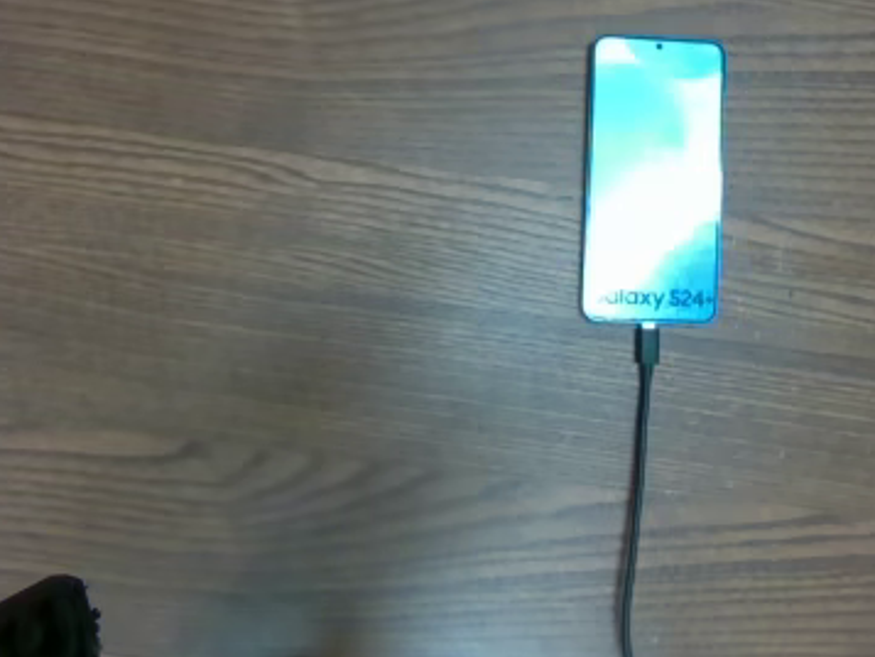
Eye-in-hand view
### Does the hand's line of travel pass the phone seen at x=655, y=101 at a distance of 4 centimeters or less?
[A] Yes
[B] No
B

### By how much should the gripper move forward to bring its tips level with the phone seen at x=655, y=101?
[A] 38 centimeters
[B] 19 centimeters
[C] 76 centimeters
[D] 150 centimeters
A

